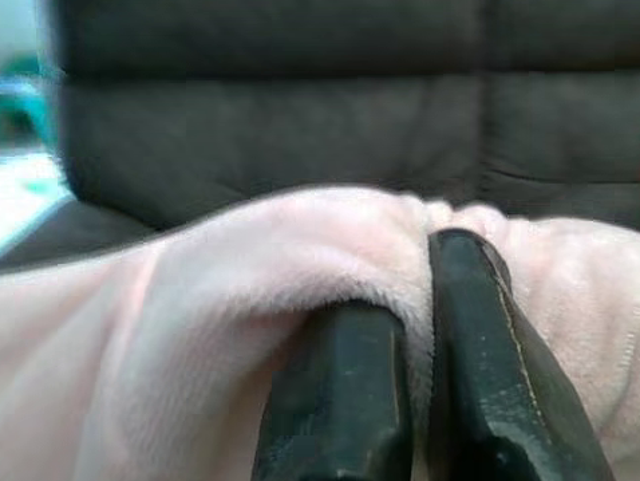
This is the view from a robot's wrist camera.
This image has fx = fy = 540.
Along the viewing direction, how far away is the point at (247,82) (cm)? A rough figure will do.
about 86 cm
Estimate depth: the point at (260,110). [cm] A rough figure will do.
about 85 cm
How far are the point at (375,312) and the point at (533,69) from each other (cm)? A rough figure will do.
about 92 cm
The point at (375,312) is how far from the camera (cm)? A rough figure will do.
about 7 cm
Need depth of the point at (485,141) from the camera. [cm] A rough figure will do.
about 87 cm
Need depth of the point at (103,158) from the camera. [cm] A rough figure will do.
about 85 cm
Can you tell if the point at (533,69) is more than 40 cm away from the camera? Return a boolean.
true
